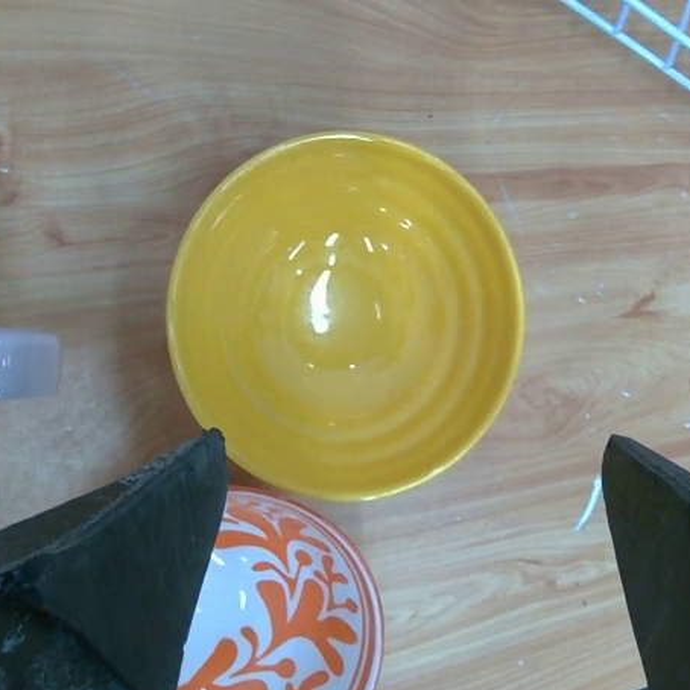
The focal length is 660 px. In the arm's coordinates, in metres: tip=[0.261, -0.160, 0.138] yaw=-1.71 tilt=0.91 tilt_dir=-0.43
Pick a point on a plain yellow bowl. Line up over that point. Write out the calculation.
Plain yellow bowl: pixel (348, 310)
Where the gripper would land: (316, 407)
Error right in the picture ≈ 0.013 m
Error up in the picture ≈ 0.037 m
Picture right, in the arm's axes = (cos(yaw), sin(yaw)) = (cos(-1.71), sin(-1.71)) = (-0.139, -0.990)
Picture up, in the arm's axes = (-sin(yaw), cos(yaw)) = (0.990, -0.139)
Move = error right × picture right + error up × picture up = 0.013 × (-0.139, -0.990) + 0.037 × (0.990, -0.139) = (0.035, -0.018) m
Target = tip + move = (0.261, -0.160) + (0.035, -0.018) = (0.296, -0.178) m
Length of the move = √(0.035² + (-0.018)²) = 0.039 m
Lined up to begin with (within 0.02 m)? 0.039 ≥ 0.02, so no
